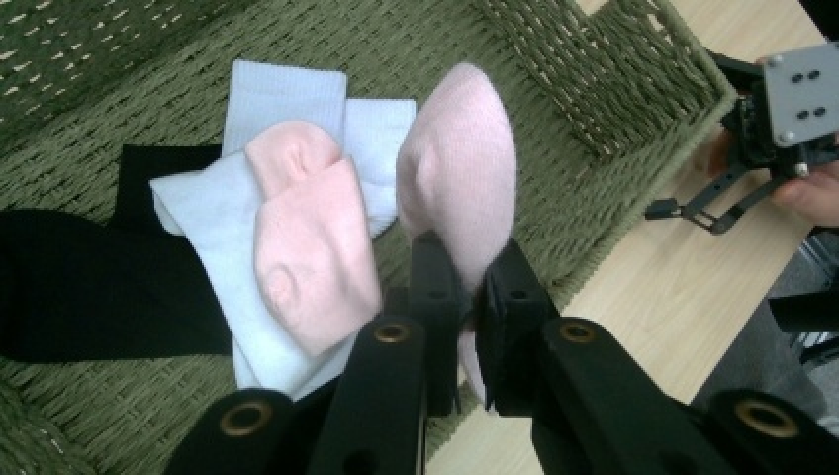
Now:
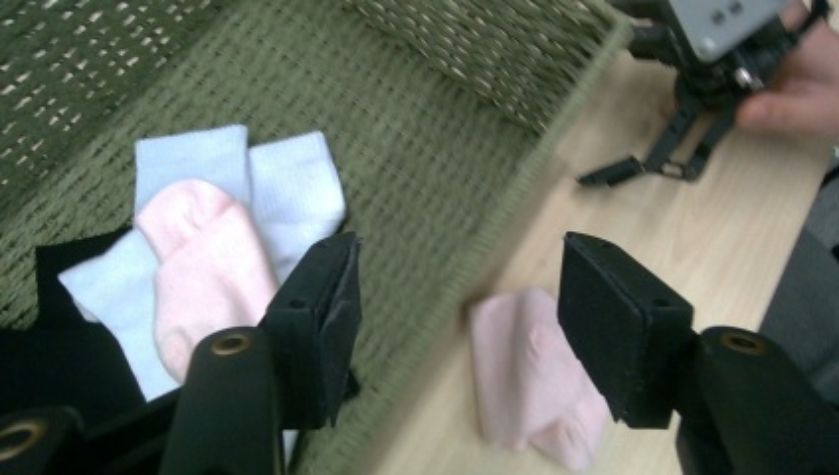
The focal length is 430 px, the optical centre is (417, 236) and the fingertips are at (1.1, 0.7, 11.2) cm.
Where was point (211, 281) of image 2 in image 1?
[314, 227]
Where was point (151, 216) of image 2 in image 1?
[261, 149]
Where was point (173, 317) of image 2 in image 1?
[276, 253]
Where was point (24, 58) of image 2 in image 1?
out of view
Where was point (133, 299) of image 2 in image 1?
[222, 223]
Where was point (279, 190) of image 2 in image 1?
[366, 147]
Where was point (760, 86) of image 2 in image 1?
[806, 175]
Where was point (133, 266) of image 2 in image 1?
[227, 190]
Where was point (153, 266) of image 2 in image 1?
[246, 195]
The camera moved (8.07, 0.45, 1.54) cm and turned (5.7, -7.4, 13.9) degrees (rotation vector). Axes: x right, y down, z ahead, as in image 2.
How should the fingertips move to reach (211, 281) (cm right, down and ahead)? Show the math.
Same point in image 1: (314, 227)
Lens distortion: small
Without the rotation = (314, 227) rotated by (-5.7, 7.4, -13.9) degrees = (376, 287)
Shift in x = 376 - 211 = 165 px
Pixels from centre = 376 - 417 = -41 px
Depth = (focal length * move right - pixels from centre * move ahead) / shift = (430 * 8.07 - (-41) * 1.54) / 165 = (3470.1 - (-63.14)) / 165 = 3533.24 / 165 = 21.4 cm
Right of the camera = (x - centre x) * depth / focal length = (211 - 417) * 21.4 / 430 = -10.3 cm
Down from the camera = (y - centre y) * depth / focal length = (281 - 236) * 21.4 / 430 = 2.2 cm
Offset = (right, down, depth) - fingertips = (-10.3, 2.2, 21.4) - (1.1, 0.7, 11.2) = (-11.4, 1.5, 10.2) cm
If I closed now, would that point be between the fingertips? no
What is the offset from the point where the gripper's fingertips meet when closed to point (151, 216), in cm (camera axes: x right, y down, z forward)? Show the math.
Same point in image 1: (261, 149)
Lens distortion: small
Without the rotation = (261, 149) rotated by (-5.7, 7.4, -13.9) degrees = (312, 226)
Shift in x = 312 - 151 = 161 px
Pixels from centre = 312 - 417 = -105 px
Depth = (focal length * move right - pixels from centre * move ahead) / shift = (430 * 8.07 - (-105) * 1.54) / 161 = (3470.1 - (-161.7)) / 161 = 3631.8 / 161 = 22.6 cm
Right of the camera ≈ -14.2 cm
Down from the camera ≈ -1.1 cm
Offset = (right, down, depth) - fingertips = (-14.2, -1.1, 22.6) - (1.1, 0.7, 11.2) = (-15.3, -1.8, 11.4) cm
If I closed now, would that point be between the fingertips? no
